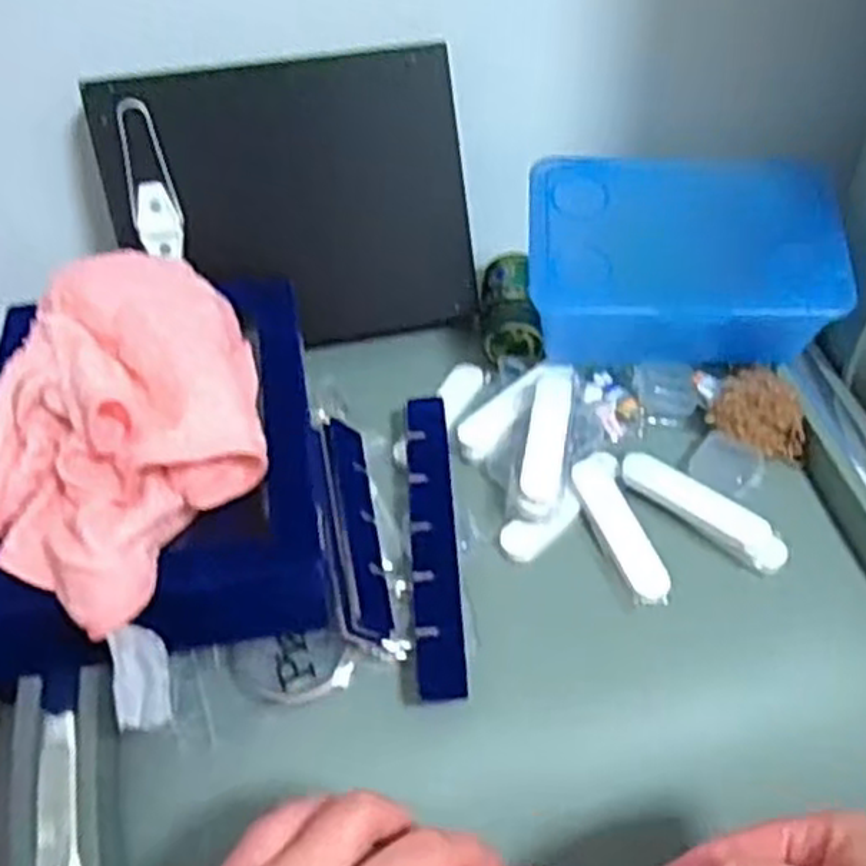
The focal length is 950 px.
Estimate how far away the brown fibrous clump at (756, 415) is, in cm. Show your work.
Edge pixels: (706, 415), (805, 415)
Physical span ~ 5.6 cm
Span in the image = 805 - 706 = 99 px
Distance = focal length * physical span / span in the image = 950 * 5.6 / 99 = 53.7 cm
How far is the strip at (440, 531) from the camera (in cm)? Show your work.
Edge pixels: (422, 397), (443, 702)
Physical span ~ 15.5 cm
Span in the image = sqrt((443 - 422)**2 + (702 - 397)**2) = 306 px
Distance = focal length * physical span / span in the image = 950 * 15.5 / 306 = 48.1 cm
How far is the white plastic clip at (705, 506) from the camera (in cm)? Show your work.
Edge pixels: (623, 457), (786, 562)
Physical span ~ 10.3 cm
Span in the image = sqrt((786 - 623)**2 + (562 - 457)**2) = 194 px
Distance = focal length * physical span / span in the image = 950 * 10.3 / 194 = 50.4 cm
